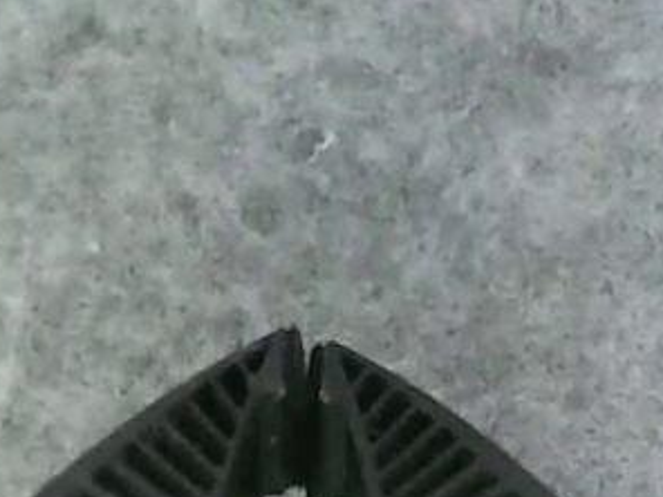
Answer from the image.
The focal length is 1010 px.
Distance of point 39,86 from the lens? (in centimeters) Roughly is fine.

~14 cm

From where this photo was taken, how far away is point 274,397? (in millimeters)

~112 mm

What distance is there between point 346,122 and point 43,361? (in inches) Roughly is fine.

~2 in

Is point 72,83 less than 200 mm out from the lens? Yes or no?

yes

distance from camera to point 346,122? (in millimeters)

~139 mm

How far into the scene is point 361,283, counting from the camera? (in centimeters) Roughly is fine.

~14 cm

